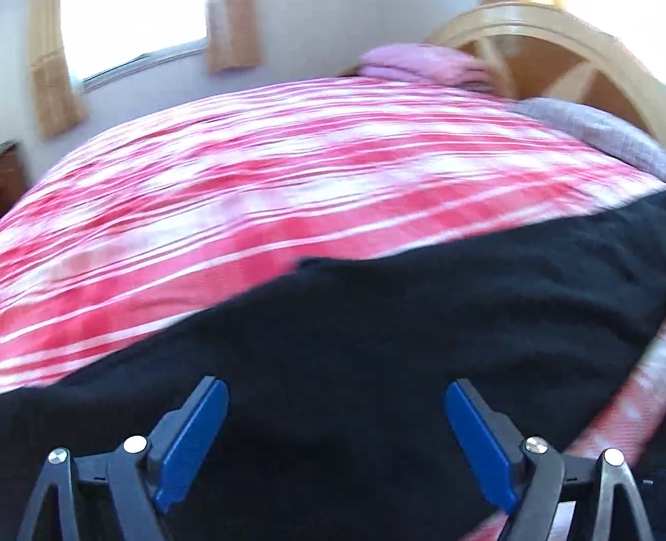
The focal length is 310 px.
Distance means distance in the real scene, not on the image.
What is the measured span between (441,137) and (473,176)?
171 mm

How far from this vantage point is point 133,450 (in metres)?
0.058

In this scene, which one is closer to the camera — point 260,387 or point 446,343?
point 260,387

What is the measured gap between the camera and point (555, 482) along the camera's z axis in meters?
0.045

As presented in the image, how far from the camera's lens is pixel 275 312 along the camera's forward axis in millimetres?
153

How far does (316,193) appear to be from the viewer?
11.74 inches

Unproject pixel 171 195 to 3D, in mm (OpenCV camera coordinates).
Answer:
(-183, -88, 310)

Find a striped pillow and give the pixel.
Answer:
(596, 130)

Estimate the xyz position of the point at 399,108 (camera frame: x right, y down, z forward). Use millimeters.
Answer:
(157, -388, 650)

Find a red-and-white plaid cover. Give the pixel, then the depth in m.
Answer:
[293,195], 0.293 m

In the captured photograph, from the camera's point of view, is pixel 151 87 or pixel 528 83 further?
pixel 151 87

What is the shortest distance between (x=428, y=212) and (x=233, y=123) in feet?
1.637

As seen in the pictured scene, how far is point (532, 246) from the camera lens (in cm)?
21.2

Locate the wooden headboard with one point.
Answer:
[571,29]

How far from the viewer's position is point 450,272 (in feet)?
0.613

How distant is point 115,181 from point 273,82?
194.8 centimetres

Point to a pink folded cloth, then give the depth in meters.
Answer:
(419, 64), 1.083 meters

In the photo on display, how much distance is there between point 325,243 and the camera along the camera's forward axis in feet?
0.760

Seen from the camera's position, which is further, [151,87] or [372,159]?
[151,87]

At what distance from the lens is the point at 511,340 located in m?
0.154

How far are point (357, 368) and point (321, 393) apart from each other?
0.022 meters
